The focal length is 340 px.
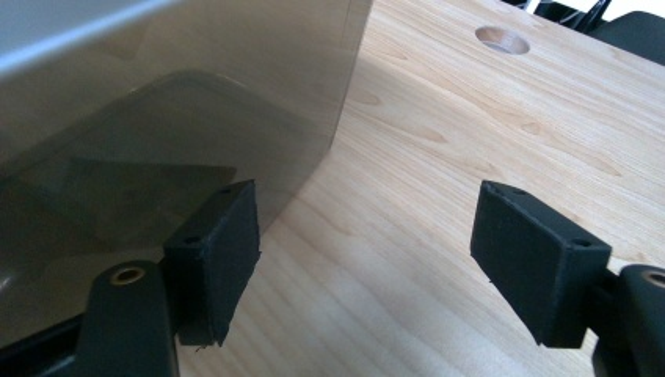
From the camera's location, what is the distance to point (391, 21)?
304 mm

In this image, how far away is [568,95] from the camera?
0.261 metres

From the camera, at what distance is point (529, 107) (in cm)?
24.4

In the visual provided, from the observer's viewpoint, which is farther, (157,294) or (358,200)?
(358,200)

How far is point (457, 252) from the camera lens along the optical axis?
6.39 inches

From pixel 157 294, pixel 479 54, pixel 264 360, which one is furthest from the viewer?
pixel 479 54

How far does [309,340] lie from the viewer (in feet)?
0.428

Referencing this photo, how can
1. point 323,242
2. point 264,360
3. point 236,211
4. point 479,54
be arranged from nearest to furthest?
point 236,211, point 264,360, point 323,242, point 479,54

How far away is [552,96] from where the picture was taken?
258mm

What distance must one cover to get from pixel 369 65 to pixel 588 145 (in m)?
0.160

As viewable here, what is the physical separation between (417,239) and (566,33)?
0.306 meters

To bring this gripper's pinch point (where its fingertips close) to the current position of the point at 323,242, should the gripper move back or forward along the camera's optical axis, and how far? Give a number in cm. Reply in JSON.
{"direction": "forward", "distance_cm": 4.5}

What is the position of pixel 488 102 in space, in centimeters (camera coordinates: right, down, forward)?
(11.2, -6.1, 24.2)

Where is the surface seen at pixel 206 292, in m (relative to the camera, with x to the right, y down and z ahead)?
(-0.025, 0.021, 0.068)

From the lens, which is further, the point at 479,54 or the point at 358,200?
the point at 479,54

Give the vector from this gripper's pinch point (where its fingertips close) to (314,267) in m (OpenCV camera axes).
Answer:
(-0.016, 0.028, 0.037)

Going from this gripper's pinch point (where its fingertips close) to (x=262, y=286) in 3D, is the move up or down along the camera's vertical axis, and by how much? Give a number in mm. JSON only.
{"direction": "down", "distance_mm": 34}

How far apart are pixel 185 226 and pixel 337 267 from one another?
0.088m

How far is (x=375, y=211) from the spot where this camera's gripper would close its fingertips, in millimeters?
61

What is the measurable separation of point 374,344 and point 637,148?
0.760ft

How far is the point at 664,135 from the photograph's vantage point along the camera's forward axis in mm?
242

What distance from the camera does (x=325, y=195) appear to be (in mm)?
174

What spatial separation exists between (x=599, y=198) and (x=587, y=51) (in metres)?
0.193

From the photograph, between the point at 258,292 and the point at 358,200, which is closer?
the point at 258,292

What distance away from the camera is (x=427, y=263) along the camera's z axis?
157 mm

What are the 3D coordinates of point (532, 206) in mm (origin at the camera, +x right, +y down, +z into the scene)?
(50, 5, 84)
